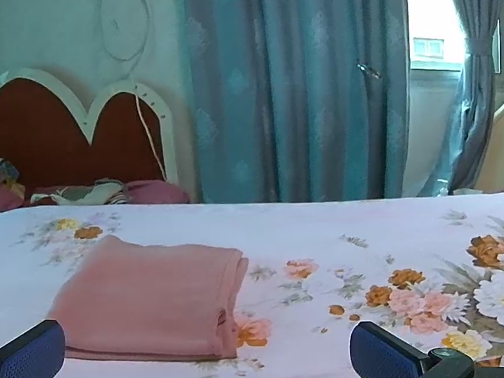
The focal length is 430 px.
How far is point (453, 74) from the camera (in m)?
1.46
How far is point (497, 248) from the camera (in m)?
0.63
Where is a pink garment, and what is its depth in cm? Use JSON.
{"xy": [133, 302], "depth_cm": 55.9}
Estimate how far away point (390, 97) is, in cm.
143.0
